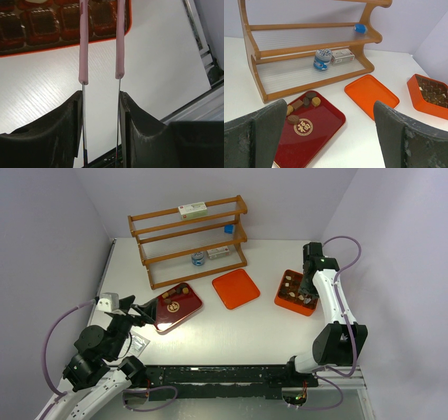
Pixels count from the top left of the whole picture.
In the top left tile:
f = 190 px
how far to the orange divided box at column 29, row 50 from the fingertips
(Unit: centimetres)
The gap is 12.9 cm.
